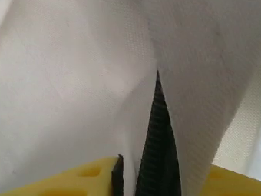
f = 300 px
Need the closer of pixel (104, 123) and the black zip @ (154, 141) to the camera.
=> the black zip @ (154, 141)
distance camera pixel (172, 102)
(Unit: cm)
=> 8.0 cm
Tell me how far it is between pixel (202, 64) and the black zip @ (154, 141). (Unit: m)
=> 0.025 m
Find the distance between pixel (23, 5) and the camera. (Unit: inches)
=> 6.4 in
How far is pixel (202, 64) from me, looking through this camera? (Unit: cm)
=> 8.4 cm
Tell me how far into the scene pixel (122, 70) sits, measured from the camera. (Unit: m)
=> 0.146 m
